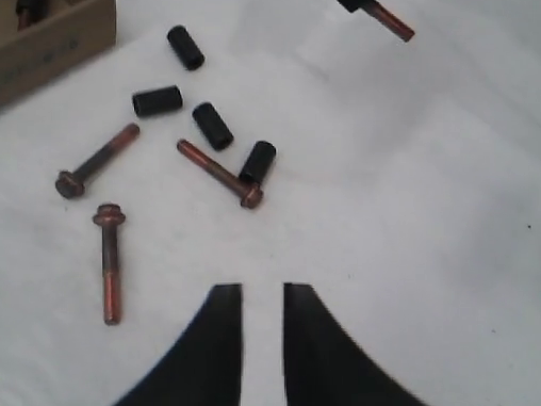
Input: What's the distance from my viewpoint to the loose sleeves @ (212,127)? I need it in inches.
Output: approx. 15.5 inches
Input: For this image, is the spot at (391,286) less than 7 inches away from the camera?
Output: nope
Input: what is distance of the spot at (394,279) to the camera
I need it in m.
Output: approx. 0.383 meters
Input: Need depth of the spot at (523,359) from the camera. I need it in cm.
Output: approx. 37.5 centimeters
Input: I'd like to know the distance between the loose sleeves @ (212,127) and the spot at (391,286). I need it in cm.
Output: approx. 17.4 centimeters
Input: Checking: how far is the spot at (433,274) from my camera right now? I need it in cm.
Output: approx. 39.2 centimeters
